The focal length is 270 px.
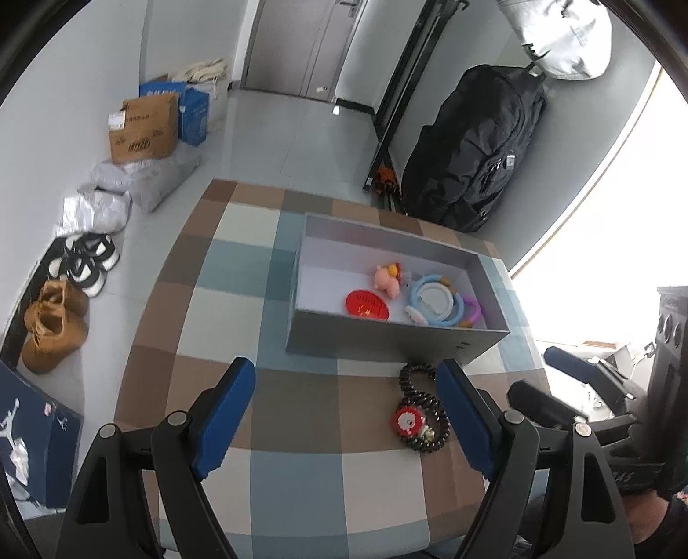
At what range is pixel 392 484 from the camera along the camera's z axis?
154 mm

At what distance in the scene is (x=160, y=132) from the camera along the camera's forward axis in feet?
2.312

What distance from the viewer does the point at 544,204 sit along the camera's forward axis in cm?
39.8

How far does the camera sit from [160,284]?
19.9 cm

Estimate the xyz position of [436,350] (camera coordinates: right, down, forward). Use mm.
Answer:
(77, 58, 209)

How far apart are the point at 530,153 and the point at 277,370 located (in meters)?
0.597

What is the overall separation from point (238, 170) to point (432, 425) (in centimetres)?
117.4

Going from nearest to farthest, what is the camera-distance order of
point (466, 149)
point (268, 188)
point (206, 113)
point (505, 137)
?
1. point (268, 188)
2. point (505, 137)
3. point (466, 149)
4. point (206, 113)

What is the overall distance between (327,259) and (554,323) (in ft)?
2.676

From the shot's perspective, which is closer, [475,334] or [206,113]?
[475,334]

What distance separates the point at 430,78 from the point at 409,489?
54.22 inches

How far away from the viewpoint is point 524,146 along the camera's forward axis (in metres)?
0.405

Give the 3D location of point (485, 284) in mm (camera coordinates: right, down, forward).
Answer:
(139, 4, 240)

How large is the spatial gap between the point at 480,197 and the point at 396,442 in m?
0.502

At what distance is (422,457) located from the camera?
17.3 centimetres

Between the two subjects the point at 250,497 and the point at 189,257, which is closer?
the point at 250,497

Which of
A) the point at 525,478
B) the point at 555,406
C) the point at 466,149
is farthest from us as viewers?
the point at 466,149

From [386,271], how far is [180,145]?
3.598 feet

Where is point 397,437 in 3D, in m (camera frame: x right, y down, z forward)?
(0.042, 0.121, 0.181)

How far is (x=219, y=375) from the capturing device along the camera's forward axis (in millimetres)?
172

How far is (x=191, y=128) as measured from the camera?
959 mm

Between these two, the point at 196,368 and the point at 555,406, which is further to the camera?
the point at 196,368

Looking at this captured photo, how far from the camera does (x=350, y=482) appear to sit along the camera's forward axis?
15.0 cm
